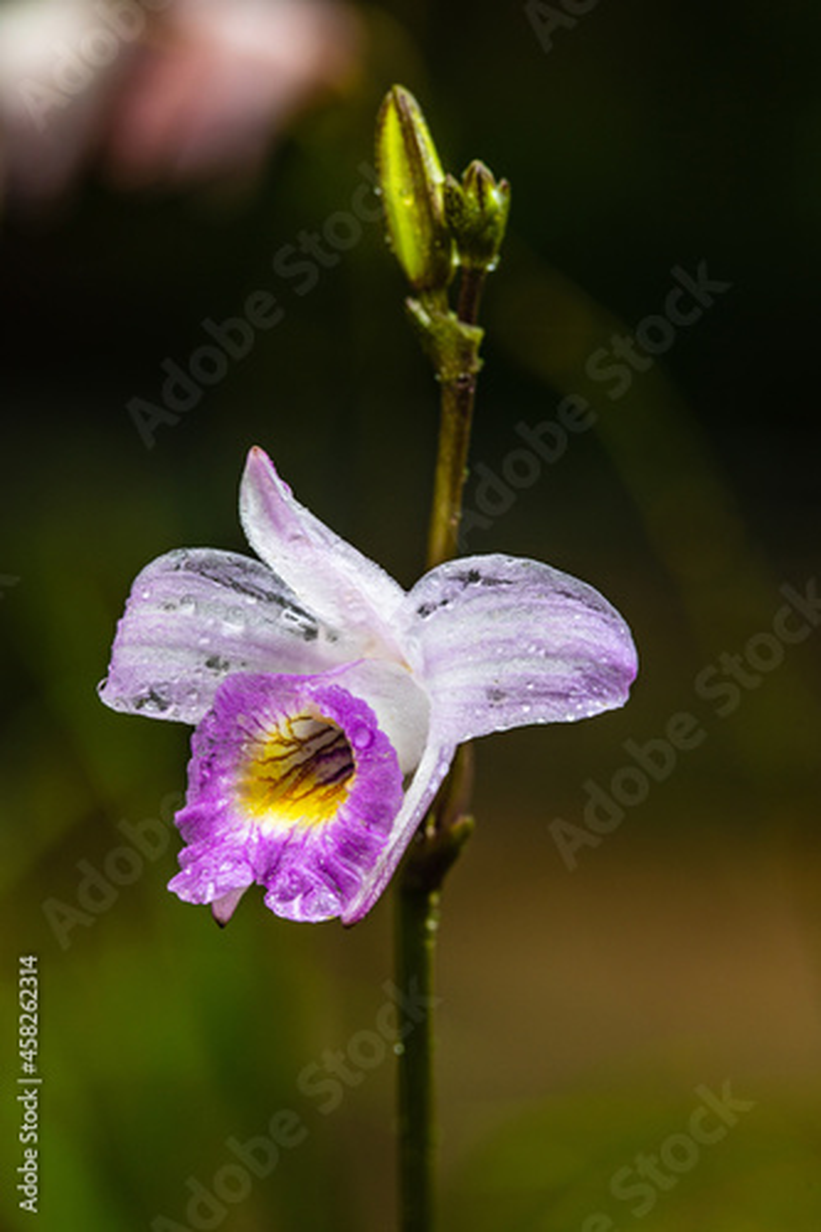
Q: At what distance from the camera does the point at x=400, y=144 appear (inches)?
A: Around 10.4 inches
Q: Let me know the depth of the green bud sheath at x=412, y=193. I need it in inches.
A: Around 10.3 inches
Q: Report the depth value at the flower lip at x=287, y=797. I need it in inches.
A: Around 10.6 inches
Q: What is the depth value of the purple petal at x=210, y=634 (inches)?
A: Around 10.6 inches
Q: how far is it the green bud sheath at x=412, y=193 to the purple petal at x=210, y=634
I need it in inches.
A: Around 2.3 inches
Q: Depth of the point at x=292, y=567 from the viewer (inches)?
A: Around 10.6 inches
